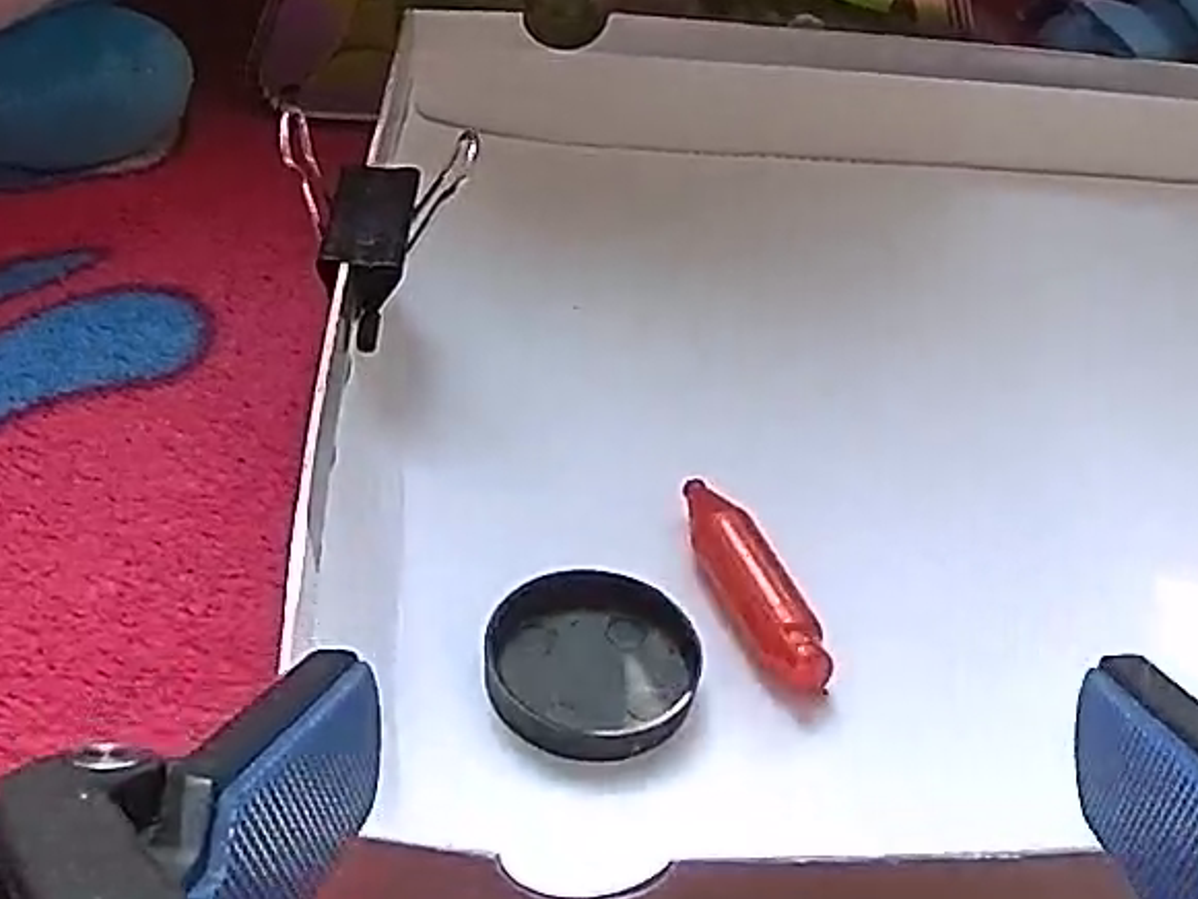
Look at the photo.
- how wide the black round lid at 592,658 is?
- About 0.034 meters
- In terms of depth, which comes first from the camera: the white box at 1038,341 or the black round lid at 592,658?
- The black round lid
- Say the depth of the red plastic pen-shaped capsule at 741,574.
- About 0.252 meters
